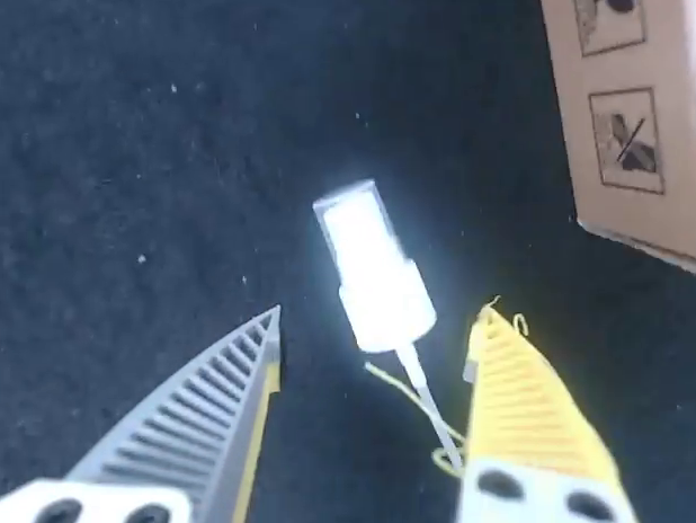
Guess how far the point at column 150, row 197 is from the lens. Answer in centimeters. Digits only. 14.4
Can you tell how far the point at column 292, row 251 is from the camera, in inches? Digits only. 5.9
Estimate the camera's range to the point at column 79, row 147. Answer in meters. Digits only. 0.139
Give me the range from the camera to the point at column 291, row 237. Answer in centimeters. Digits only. 14.9
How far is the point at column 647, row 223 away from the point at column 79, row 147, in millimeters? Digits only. 147
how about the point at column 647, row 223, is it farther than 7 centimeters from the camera Yes
